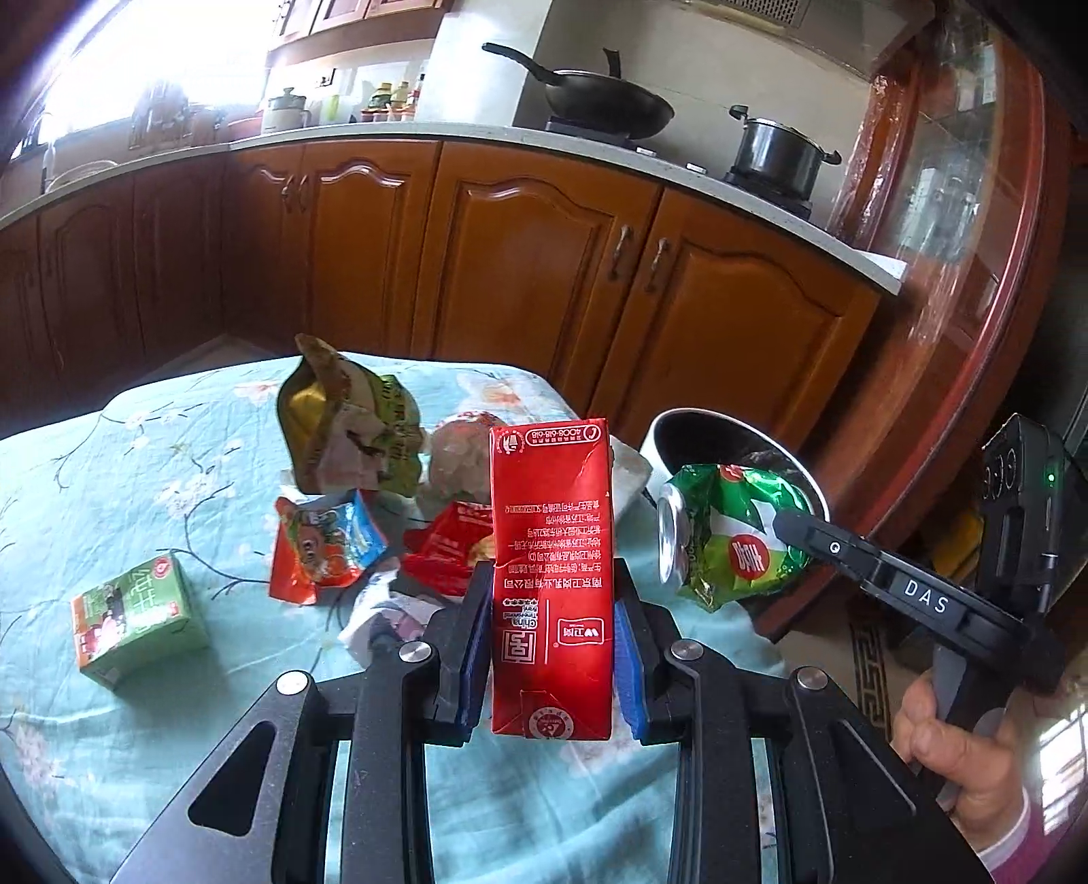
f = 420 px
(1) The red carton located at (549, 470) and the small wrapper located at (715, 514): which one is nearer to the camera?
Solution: the red carton
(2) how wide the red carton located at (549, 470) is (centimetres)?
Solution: 2.9 centimetres
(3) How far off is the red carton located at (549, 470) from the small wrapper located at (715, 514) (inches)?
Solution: 5.5 inches
